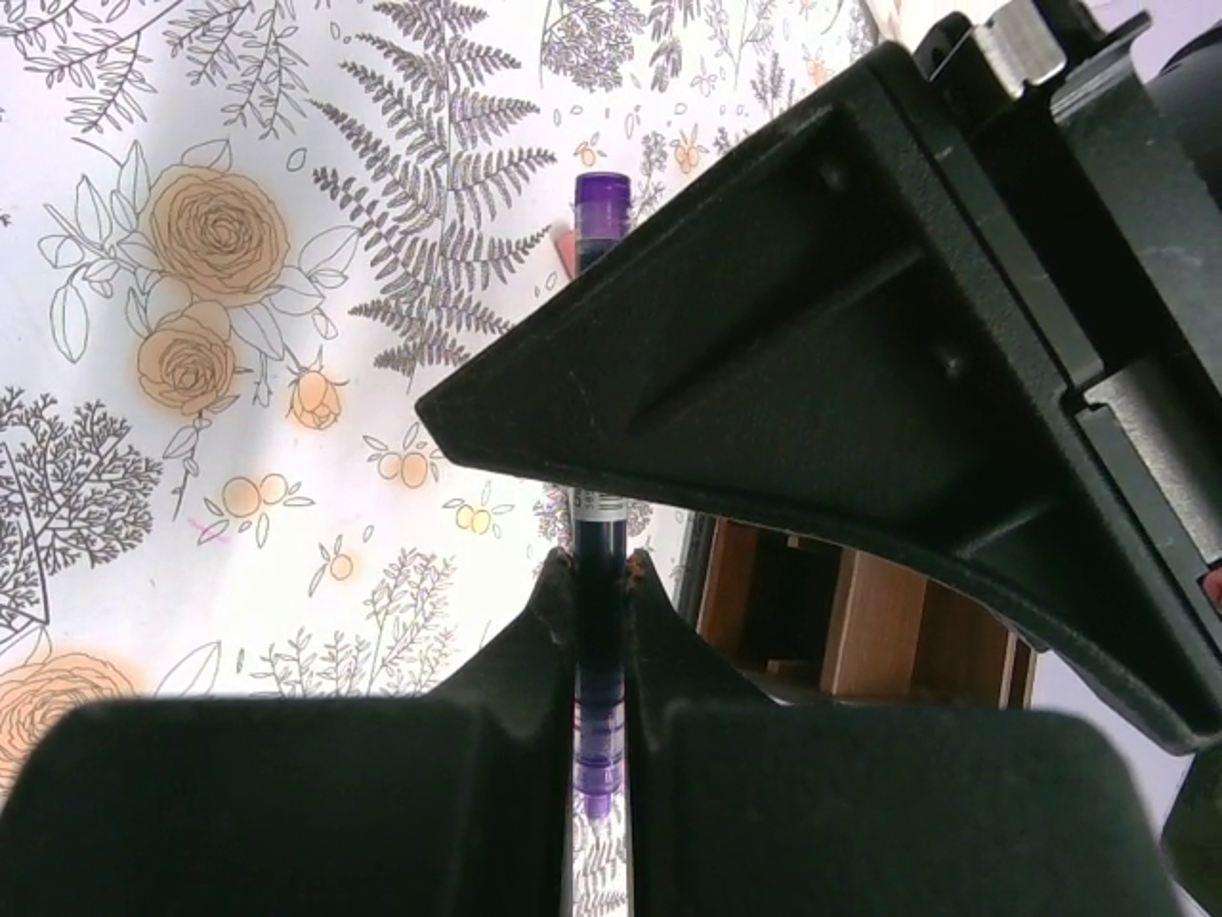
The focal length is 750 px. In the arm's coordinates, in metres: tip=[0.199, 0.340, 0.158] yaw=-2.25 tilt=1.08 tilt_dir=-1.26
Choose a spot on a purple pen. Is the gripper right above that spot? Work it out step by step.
Purple pen: pixel (604, 191)
Going straight down, the gripper lands at: (305, 510)
Error right in the picture: about -0.019 m (measured parallel to the ground, though from here the point appears right of the landing spot)
Error up in the picture: about 0.064 m
Picture right, in the arm's axes = (cos(yaw), sin(yaw)) = (cos(-2.25), sin(-2.25)) = (-0.628, -0.778)
Picture up, in the arm's axes = (-sin(yaw), cos(yaw)) = (0.778, -0.628)
Move = error right * picture right + error up * picture up = -0.019 * (-0.628, -0.778) + 0.064 * (0.778, -0.628) = (0.062, -0.025) m
Target = tip + move = (0.199, 0.340) + (0.062, -0.025) = (0.261, 0.315) m
Distance to move = sqrt(0.062^2 + (-0.025)^2) = 0.067 m
Lined up (within 0.02 m)? 0.067 >= 0.02, so no
